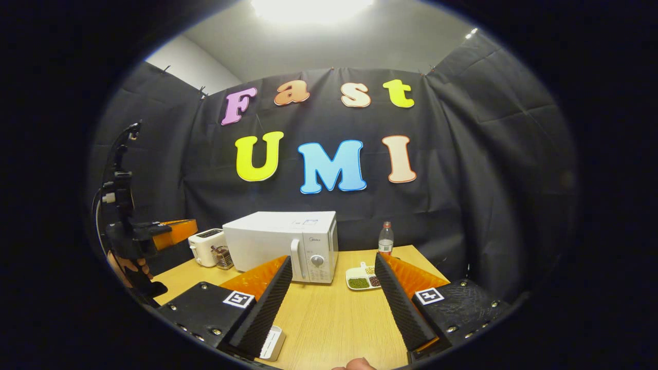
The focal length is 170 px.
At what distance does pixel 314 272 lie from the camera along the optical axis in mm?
488

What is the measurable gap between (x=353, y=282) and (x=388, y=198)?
51.1 cm

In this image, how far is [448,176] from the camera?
29.93 inches

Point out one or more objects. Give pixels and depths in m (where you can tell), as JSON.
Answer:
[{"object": "white microwave", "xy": [272, 241], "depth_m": 0.499}, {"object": "white toaster", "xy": [205, 246], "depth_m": 0.537}, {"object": "clear bottle", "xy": [385, 238]}]

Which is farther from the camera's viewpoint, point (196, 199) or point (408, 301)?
point (196, 199)

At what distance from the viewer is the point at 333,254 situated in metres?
0.571

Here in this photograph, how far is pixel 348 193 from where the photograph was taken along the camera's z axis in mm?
843

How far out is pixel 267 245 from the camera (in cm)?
50.1

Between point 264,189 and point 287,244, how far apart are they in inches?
18.91

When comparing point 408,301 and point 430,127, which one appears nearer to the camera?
point 408,301

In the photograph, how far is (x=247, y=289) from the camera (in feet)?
0.258

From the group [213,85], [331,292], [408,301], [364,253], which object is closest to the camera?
[408,301]

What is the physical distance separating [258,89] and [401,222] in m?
1.329

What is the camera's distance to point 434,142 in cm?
80.4

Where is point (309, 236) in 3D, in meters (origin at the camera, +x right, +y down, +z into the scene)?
(-0.066, 0.167, 0.481)

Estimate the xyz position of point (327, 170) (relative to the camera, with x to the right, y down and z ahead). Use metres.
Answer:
(-0.018, -0.104, 0.851)

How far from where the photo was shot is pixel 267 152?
86.6cm

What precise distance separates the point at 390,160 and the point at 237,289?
88.2cm
